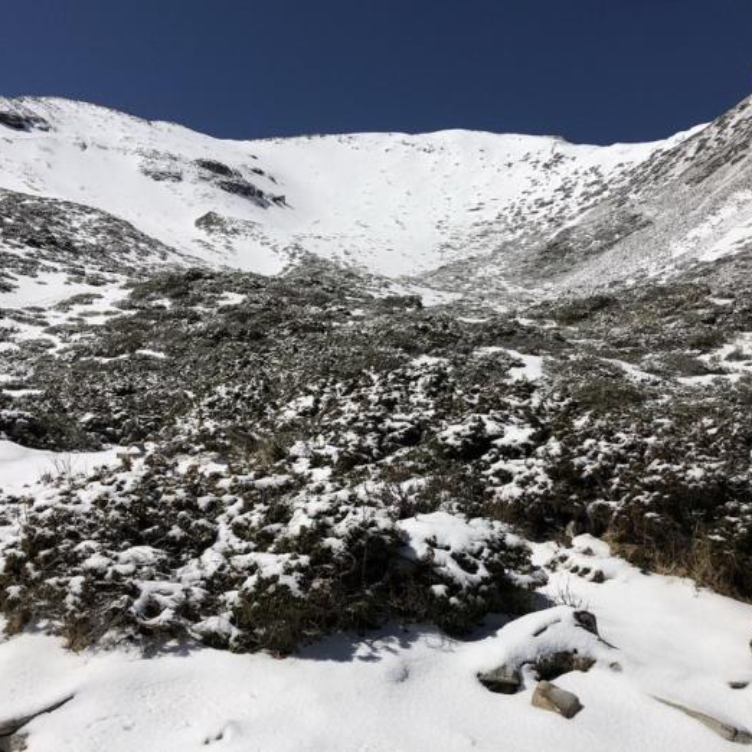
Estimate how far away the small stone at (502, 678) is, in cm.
525.6
